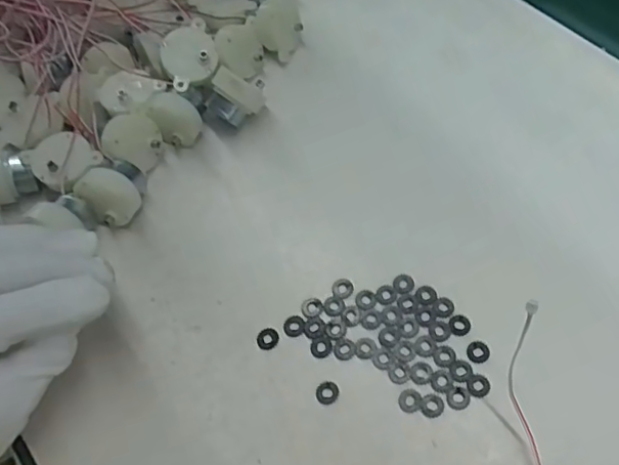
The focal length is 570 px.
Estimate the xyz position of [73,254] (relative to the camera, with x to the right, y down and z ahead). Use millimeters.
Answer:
(-104, 10, 270)

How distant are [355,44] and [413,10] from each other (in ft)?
0.148

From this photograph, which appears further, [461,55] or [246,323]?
[461,55]

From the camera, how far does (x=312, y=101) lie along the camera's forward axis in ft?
1.193

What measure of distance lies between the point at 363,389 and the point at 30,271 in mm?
154

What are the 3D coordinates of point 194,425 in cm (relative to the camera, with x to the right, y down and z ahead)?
(-5.1, 8.8, 27.2)

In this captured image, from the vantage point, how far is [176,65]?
0.344 m

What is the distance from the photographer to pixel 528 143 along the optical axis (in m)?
0.320

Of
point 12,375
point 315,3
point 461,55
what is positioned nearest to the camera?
point 12,375

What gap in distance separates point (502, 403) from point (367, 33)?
25.2 cm

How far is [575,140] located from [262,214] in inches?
7.28

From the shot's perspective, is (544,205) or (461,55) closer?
(544,205)

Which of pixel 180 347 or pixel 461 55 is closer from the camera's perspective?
pixel 180 347

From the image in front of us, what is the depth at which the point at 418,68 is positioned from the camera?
35.8cm

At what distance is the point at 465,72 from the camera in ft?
1.142

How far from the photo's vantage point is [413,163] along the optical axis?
1.089ft

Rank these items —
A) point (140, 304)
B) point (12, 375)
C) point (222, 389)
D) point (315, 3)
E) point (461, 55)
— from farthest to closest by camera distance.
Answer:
point (315, 3) > point (461, 55) > point (140, 304) > point (222, 389) > point (12, 375)

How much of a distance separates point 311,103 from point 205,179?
0.082m

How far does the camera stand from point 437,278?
29.4 cm

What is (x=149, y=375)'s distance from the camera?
28.6 centimetres

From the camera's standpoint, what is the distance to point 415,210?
0.320 meters

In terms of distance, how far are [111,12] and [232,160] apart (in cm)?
11.5

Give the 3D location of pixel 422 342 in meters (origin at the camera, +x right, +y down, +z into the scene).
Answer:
(0.055, 0.053, 0.271)
